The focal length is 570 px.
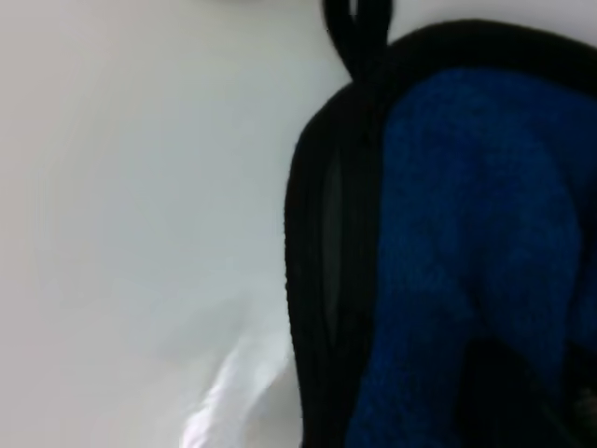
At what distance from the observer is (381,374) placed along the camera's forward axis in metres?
0.123

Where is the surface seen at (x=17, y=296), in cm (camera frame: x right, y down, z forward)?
(-7.1, 1.7, 14.6)

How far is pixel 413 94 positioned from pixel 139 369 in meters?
0.096

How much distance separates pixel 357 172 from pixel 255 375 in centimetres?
5.6

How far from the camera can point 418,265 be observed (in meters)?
0.128

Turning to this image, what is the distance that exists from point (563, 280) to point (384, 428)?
51mm

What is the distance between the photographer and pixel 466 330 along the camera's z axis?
0.126 meters

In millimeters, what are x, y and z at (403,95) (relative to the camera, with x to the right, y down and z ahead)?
(26, -32, 137)

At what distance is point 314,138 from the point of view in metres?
0.134

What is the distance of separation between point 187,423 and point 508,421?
0.269ft

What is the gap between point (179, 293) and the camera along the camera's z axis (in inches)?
5.53

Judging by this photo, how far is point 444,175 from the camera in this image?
0.133 m

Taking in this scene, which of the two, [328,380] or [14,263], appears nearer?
[328,380]

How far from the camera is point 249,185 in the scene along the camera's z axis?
0.134 m

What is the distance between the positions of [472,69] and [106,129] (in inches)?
3.52

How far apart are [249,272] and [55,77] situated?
67 mm

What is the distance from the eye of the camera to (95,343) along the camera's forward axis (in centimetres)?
14.5

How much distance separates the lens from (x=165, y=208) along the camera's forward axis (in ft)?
0.454

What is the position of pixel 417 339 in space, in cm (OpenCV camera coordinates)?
(2.7, 2.4, 12.5)

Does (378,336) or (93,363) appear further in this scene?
(93,363)

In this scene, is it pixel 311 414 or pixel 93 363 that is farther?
pixel 93 363
